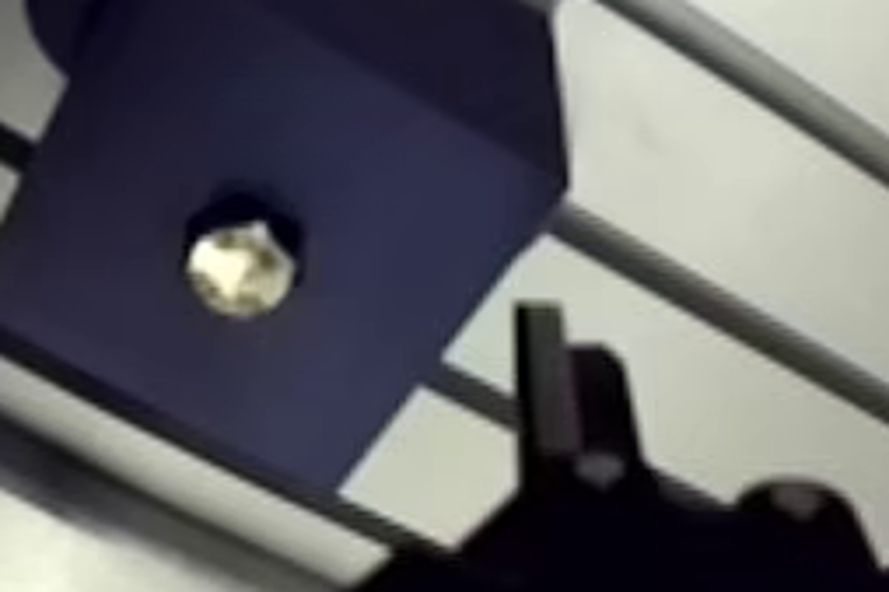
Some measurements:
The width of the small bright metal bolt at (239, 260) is 0.018 meters.
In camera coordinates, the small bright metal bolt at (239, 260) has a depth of 0.207 meters.
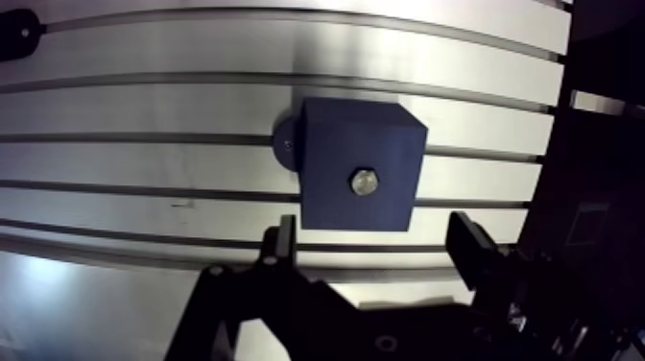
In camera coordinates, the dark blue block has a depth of 0.219 meters.
